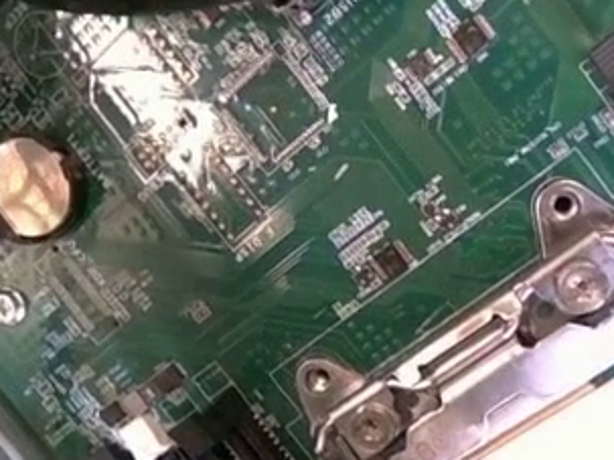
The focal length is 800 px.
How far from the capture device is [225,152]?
15.7 centimetres

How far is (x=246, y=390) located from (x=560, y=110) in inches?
3.17

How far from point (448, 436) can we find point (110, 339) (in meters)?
0.074

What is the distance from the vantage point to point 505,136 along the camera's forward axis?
0.144 meters

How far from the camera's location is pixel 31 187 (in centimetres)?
16.2

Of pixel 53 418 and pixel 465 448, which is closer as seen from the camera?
pixel 465 448

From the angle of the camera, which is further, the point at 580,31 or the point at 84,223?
the point at 84,223

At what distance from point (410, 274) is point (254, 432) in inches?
1.79

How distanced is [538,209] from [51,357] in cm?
10.7

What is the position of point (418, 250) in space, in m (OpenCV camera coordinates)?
(0.021, 0.004, 0.151)

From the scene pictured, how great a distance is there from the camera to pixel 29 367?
0.575ft

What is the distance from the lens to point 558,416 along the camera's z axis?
14.1 cm

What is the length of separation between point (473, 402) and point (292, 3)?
0.078m

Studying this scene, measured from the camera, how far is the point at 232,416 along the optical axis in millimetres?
156

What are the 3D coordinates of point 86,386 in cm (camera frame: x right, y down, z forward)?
(-4.9, 3.4, 17.2)

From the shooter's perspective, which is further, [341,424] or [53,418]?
[53,418]

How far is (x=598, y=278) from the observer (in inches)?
5.37

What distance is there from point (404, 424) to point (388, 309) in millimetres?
22

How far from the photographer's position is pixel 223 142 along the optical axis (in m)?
0.157

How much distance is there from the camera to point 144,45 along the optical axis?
0.158 metres

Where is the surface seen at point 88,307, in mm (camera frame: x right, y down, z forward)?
(-47, 17, 169)
